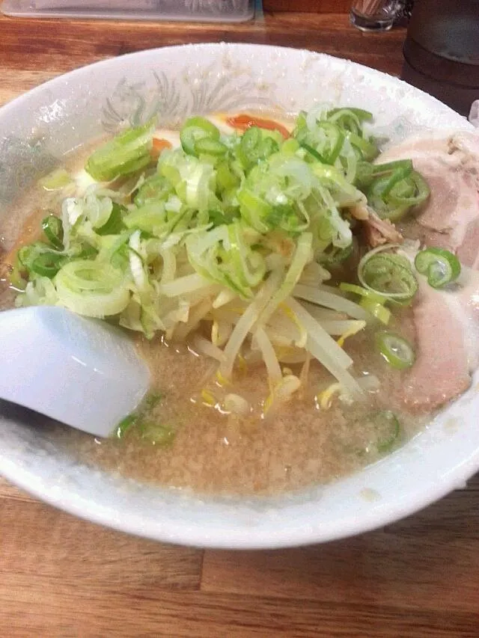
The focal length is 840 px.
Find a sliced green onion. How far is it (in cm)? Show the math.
Location: (92, 288)
Opposite edges: (55, 279), (129, 298)
Apparent span = √((129 − 55)² + (298 − 279)²) = 76 px
Actual span ≈ 2.5 cm
Distance = focal length × actual span ÷ apparent span = 840 × 2.5 ÷ 76 = 27.6 cm
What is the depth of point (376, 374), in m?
0.29
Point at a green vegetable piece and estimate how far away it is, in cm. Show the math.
Location: (122, 154)
Opposite edges: (90, 174), (154, 129)
Apparent span = √((154 − 90)² + (174 − 129)²) = 78 px
Actual span ≈ 3.1 cm
Distance = focal length × actual span ÷ apparent span = 840 × 3.1 ÷ 78 = 33.4 cm
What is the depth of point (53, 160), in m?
0.35
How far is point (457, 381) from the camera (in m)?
0.28
